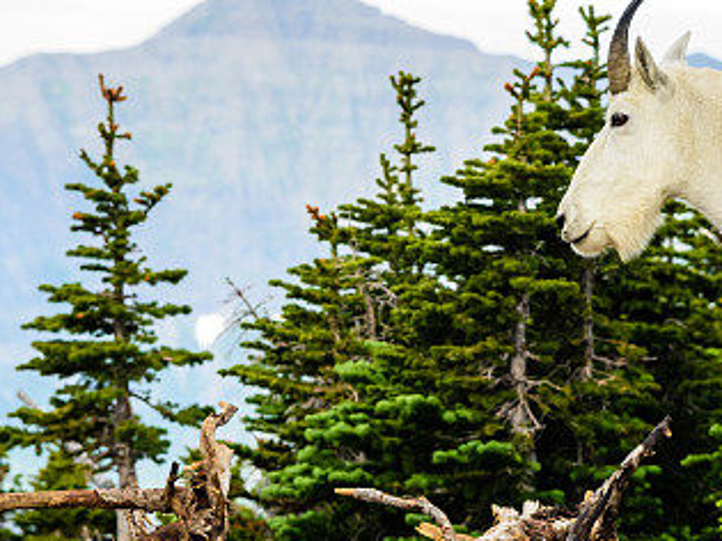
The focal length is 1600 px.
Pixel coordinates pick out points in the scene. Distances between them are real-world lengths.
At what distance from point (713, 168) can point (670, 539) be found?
364 inches

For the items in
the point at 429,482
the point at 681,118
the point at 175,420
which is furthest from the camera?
the point at 175,420

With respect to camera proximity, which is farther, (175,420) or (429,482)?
(175,420)

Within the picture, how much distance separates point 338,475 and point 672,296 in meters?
5.60

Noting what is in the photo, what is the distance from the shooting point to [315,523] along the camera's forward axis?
1635 cm

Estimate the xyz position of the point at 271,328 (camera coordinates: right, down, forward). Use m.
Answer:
(-1.25, 0.83, 23.05)

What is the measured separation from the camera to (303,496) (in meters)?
16.3

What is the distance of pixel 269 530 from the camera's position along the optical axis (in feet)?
56.7

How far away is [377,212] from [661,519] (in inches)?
259

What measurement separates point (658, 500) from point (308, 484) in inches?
179

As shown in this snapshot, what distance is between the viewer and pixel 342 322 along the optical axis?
79.6ft

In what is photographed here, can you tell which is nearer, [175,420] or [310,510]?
[310,510]

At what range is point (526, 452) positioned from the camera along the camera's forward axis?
16.9 meters

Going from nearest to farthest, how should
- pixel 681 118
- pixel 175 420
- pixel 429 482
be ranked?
pixel 681 118 → pixel 429 482 → pixel 175 420

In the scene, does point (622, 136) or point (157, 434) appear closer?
point (622, 136)

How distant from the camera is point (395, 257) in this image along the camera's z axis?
21.4 meters

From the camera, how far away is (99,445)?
21.9 meters

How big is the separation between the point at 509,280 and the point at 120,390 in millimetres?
6557

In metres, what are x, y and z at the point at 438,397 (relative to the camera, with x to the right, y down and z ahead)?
(0.83, 1.34, 16.90)

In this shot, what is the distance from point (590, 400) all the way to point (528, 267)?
6.39ft

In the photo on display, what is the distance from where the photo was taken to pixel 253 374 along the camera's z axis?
71.9ft

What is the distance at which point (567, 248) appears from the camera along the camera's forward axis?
18.1m

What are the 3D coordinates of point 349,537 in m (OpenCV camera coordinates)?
(-0.11, 2.73, 16.43)
